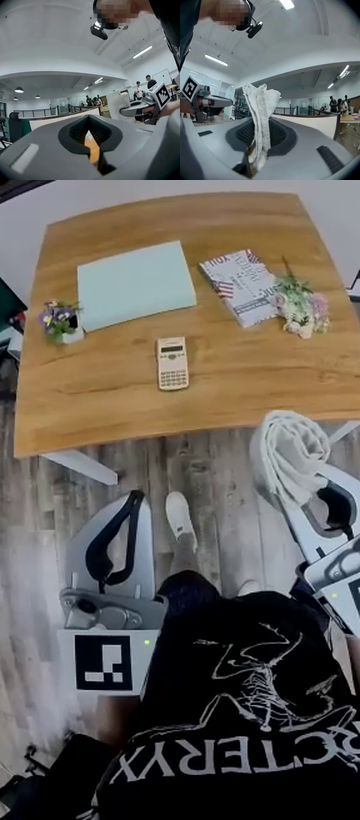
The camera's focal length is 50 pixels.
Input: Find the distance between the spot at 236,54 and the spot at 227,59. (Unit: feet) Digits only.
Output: 2.5
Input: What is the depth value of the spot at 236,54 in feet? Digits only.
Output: 7.7
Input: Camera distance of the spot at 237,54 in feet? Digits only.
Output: 7.9
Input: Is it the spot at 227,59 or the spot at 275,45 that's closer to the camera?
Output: spot at 275,45
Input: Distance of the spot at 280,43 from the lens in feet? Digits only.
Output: 6.4
